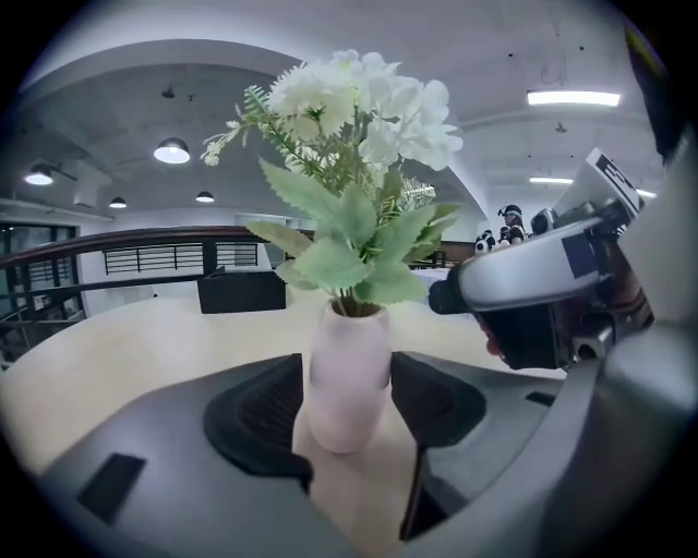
What's the z-distance of the pale pink vase @ (x=350, y=375) from the camera, in inches? 3.0
Which is farther away in this picture, the point at (x=326, y=319) or the point at (x=267, y=310)? point at (x=267, y=310)
What's the depth of the point at (x=459, y=349) in this frame, in inches? 9.8
Give the depth of the point at (x=387, y=421) relative to the camera. (Unit: inches) 5.0
Can you see whether the point at (x=407, y=322) or the point at (x=229, y=228) is farther from the camera? point at (x=229, y=228)
Estimate the true distance between the point at (x=289, y=338) and the pale pink vase @ (x=350, y=375). (Unit: inches) 8.8
At what distance from the camera does the point at (x=289, y=338) appear, in inches? 10.5
